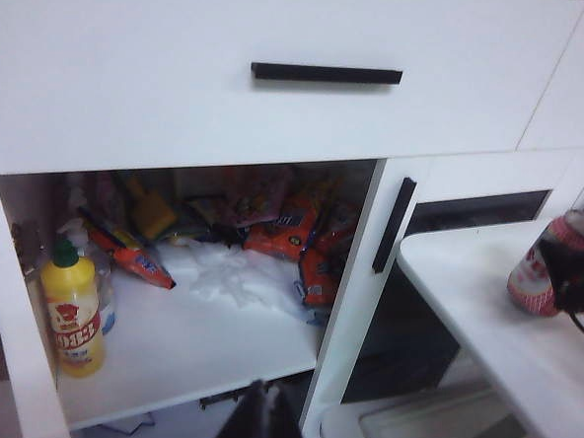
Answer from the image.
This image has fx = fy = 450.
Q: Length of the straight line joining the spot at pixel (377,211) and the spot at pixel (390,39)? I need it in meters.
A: ~0.211 meters
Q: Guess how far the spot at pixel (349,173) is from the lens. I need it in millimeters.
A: ~957 millimeters
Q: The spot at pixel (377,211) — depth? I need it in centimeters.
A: ~55.2 centimeters
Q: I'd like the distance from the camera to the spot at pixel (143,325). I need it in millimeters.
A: ~756 millimeters
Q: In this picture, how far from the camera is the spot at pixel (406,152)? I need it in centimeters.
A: ~50.7 centimeters
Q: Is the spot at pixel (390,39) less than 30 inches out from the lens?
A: Yep
